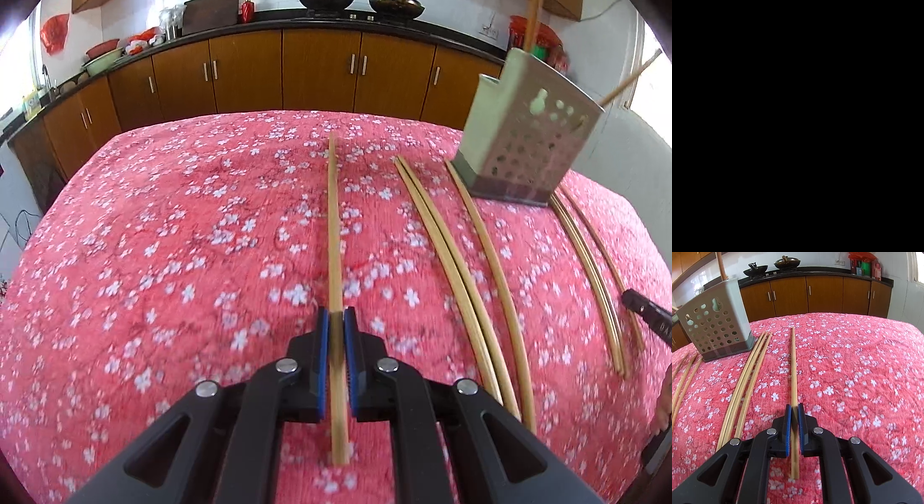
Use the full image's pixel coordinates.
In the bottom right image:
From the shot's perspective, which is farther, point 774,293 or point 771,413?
point 774,293

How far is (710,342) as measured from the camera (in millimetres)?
181

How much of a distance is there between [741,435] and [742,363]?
12.2 cm

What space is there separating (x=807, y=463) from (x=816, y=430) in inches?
1.83

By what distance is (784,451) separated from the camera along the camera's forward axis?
0.060 meters

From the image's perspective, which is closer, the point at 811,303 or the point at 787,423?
the point at 787,423

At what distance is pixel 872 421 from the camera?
4.21 inches

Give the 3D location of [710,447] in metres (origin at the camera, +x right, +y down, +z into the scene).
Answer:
(-0.105, 0.085, 0.097)

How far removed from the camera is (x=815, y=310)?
1208 millimetres

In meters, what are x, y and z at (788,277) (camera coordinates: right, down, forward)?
(-0.092, -1.014, 0.894)

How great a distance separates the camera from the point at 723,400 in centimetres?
14.1

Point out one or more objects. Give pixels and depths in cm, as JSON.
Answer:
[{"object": "holder", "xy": [719, 324], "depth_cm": 15.8}]

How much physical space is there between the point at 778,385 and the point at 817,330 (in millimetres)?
157

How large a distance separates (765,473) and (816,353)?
0.570 feet

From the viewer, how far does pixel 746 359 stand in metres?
0.193

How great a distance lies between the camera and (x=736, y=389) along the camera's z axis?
148mm

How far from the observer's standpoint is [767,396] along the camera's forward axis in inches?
5.61

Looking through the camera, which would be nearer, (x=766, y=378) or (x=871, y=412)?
(x=871, y=412)
